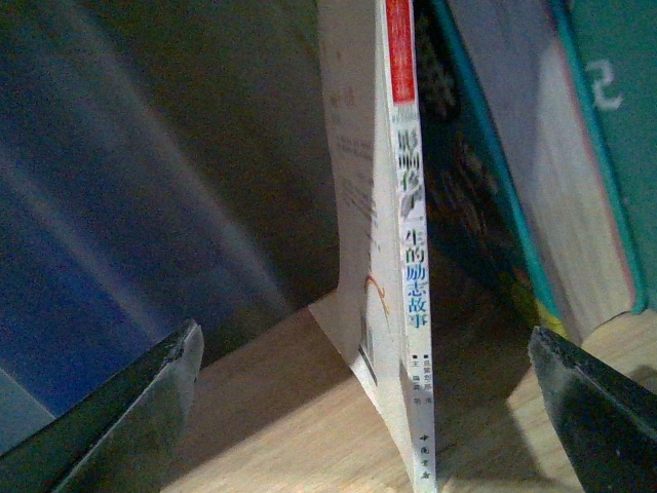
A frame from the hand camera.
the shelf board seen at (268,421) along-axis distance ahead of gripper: 3.9 inches
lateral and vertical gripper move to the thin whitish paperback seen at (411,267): 0.6 inches to the right; 0.2 inches up
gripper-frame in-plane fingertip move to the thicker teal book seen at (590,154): 3.6 inches to the right; 1.0 inches up
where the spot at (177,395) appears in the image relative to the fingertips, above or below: below
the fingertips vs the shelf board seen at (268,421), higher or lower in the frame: higher
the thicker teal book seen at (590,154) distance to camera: 6.1 inches
